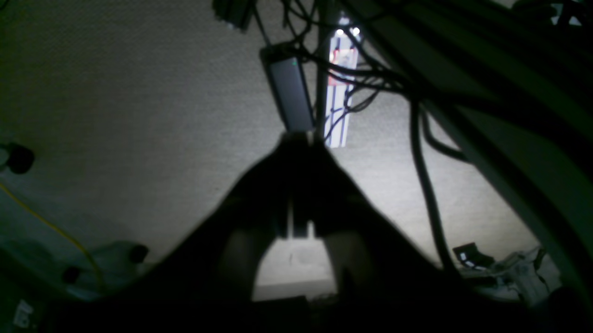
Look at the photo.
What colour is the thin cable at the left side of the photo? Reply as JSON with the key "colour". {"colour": "yellow"}
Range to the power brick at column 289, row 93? 58.8 centimetres
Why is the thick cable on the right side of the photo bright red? The thick cable on the right is not bright red; it is black.
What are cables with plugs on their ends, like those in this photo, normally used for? Carrying power or data
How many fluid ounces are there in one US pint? There are 16 US fluid ounces in one US pint.
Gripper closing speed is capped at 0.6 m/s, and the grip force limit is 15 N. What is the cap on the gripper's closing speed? The gripper's closing speed is capped at 0.6 m/s.
